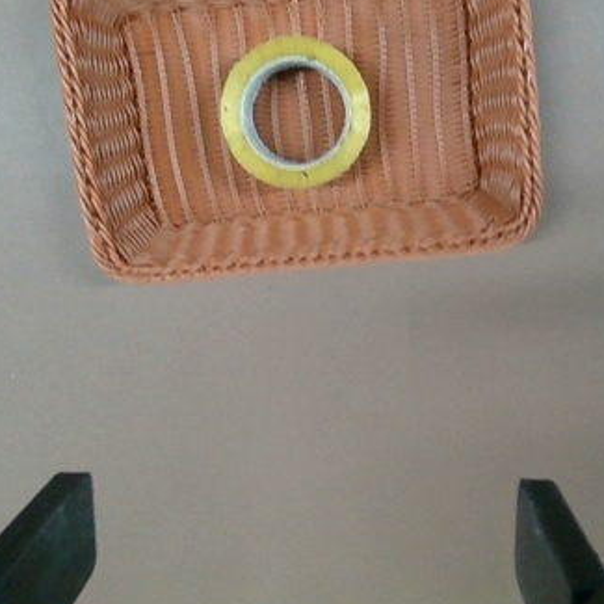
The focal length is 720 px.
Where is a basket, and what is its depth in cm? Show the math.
Location: (495, 71)
Edges: (68, 122), (536, 75)
Span in the image = √((536 − 68)² + (122 − 75)²) = 470 px
True span ≈ 34.6 cm
Distance = focal length × true span / span in the image = 720 × 34.6 / 470 = 53.0 cm
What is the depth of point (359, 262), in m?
0.551
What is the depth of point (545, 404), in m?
0.629
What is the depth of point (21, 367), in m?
0.622
